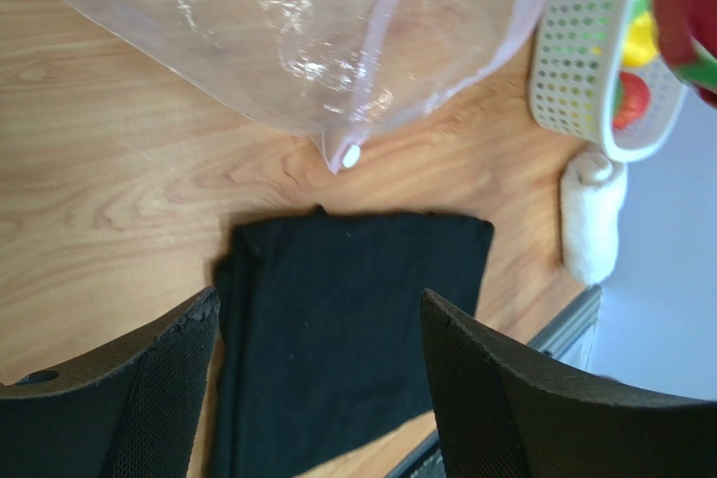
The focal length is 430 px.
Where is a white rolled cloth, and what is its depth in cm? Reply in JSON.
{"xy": [591, 214], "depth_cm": 53.8}
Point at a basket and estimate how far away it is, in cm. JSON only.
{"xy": [577, 89], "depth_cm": 38.6}
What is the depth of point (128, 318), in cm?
23.9
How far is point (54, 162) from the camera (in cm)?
19.6
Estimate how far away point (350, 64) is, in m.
0.288
